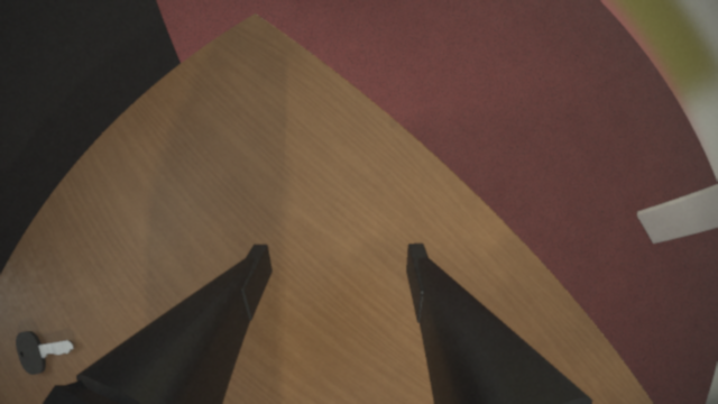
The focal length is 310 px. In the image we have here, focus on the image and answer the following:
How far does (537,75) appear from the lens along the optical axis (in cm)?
143.7

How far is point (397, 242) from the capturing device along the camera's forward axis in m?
0.157

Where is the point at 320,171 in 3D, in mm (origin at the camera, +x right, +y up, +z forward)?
(-20, 16, 158)

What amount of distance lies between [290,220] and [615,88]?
8.969ft

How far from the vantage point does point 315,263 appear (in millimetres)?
146

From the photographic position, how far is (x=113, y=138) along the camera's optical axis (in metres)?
0.138

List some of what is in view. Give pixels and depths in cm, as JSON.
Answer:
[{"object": "key", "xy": [48, 348], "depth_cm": 9.5}]

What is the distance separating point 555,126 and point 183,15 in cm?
195.6

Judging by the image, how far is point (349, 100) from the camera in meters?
0.173

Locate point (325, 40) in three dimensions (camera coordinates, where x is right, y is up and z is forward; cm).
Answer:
(-14.2, 69.2, 118.4)

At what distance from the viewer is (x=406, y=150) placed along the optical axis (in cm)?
17.2

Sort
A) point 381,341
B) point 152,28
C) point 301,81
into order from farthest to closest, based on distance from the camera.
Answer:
1. point 152,28
2. point 301,81
3. point 381,341

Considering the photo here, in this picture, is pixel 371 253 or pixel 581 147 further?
pixel 581 147

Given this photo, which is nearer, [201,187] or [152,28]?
[201,187]

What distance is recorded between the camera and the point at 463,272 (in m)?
0.160

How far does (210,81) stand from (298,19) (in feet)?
4.230

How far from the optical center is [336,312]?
0.141 meters

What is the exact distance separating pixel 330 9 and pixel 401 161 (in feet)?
4.601
